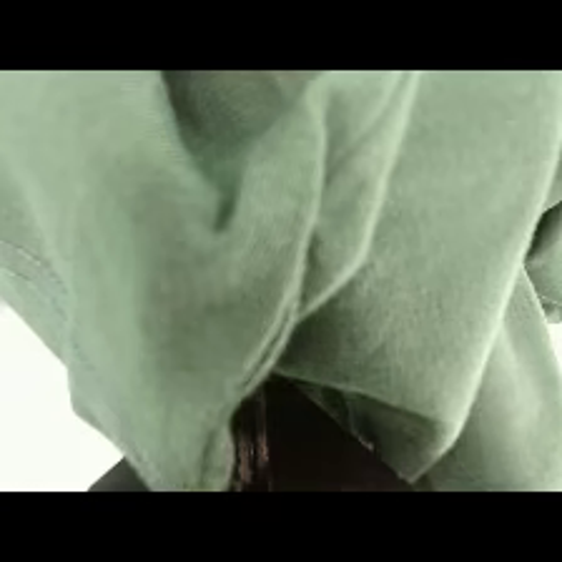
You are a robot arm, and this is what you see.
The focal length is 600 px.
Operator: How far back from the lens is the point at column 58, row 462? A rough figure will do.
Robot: 187 millimetres.
